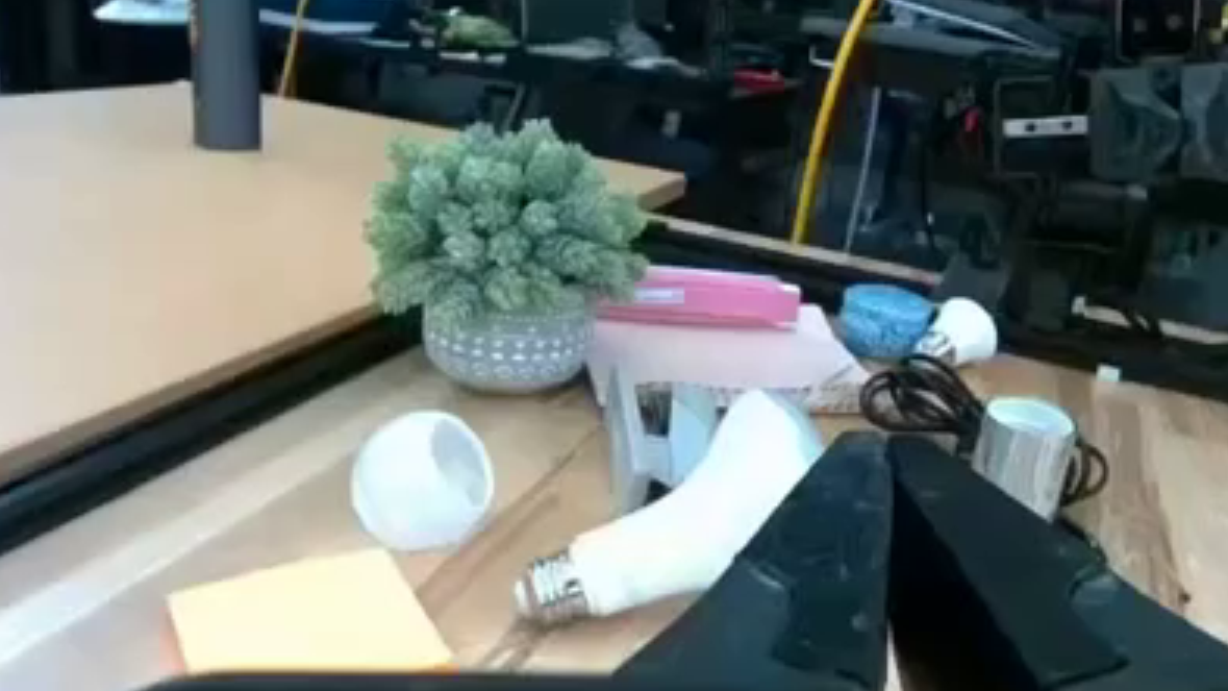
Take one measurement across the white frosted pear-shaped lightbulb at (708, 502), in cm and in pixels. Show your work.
Real size ~ 12.2 cm
Edges: (564, 621), (807, 423)
Apparent size = sqrt((807 - 564)**2 + (621 - 423)**2) = 313 px
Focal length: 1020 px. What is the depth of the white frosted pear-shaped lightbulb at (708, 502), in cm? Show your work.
Depth = focal length * real size / apparent size = 1020 * 12.2 / 313 = 39.8 cm
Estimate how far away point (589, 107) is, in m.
2.562
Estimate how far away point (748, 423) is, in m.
0.422
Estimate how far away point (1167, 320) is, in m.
0.827
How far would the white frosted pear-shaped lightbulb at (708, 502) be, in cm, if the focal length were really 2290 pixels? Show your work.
Depth = focal length * real size / apparent size = 2290 * 12.2 / 313 = 89.3 cm
